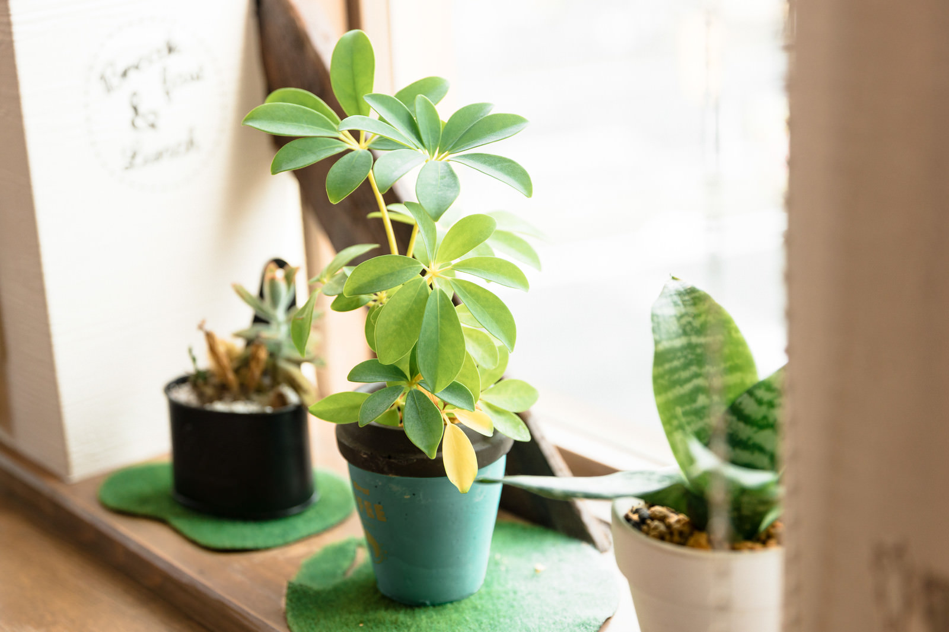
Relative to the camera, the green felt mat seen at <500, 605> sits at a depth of 73 cm.
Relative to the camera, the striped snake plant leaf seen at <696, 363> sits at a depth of 62 cm.
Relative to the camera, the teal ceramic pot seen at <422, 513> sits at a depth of 71 cm.
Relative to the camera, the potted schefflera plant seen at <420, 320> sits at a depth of 65 cm.
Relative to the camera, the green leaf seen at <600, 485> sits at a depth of 60 cm.
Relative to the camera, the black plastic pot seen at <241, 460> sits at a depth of 83 cm.
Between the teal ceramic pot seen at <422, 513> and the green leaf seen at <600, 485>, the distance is 14 cm.
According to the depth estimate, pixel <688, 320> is 63 cm from the camera.
